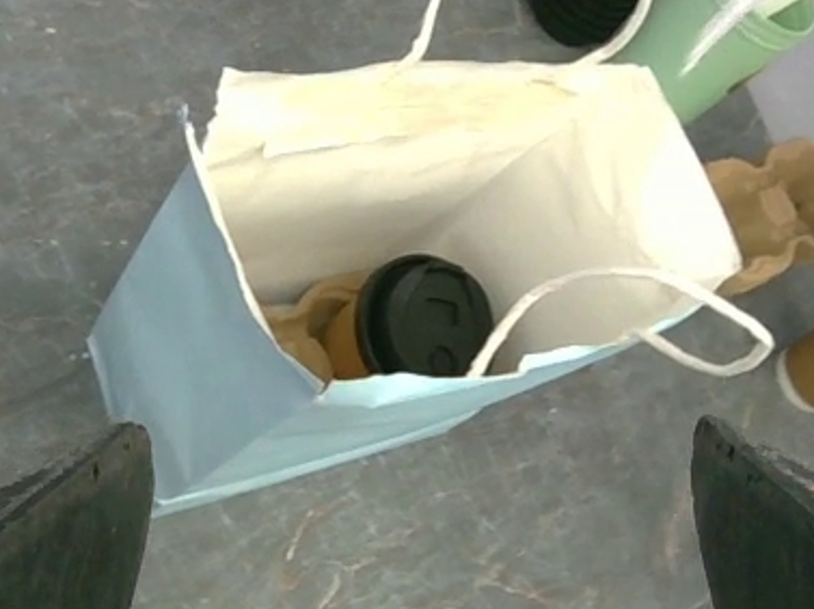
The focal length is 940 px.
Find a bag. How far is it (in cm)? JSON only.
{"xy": [512, 169], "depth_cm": 50.8}
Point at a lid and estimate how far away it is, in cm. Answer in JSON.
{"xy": [424, 305], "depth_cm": 51.6}
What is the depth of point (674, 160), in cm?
43.7
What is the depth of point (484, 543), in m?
0.613
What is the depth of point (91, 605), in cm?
11.9
